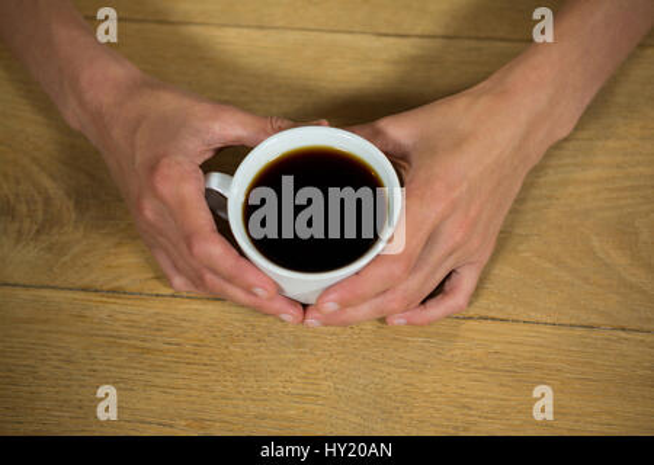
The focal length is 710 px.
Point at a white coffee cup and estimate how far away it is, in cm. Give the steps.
Pixel: (269, 153)
Opposite edges: (223, 217), (398, 183)
Size in pixels = sqrt((398 - 223)^2 + (217 - 183)^2) = 178 px
True size ≈ 8.8 cm
Depth = focal length * true size / size in pixels = 710 * 8.8 / 178 = 35.1 cm
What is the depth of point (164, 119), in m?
0.383
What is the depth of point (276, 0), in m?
0.482
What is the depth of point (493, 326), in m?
0.419
